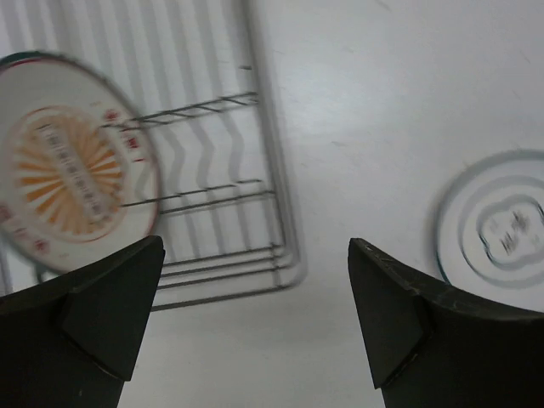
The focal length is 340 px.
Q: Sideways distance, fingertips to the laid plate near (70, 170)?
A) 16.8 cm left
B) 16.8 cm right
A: A
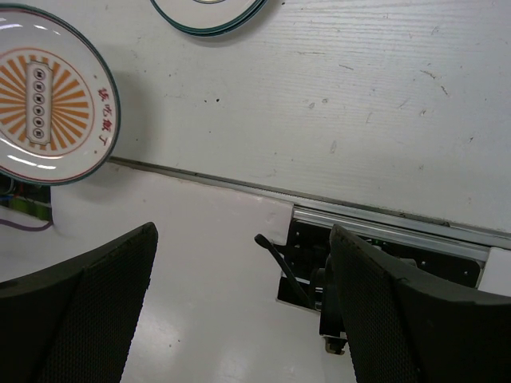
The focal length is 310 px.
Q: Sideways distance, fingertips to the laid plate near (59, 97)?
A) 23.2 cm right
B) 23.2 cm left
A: B
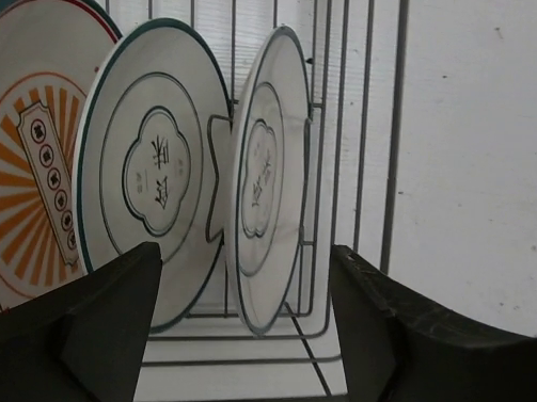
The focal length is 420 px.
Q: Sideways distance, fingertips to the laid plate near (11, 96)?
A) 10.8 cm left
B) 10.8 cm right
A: A
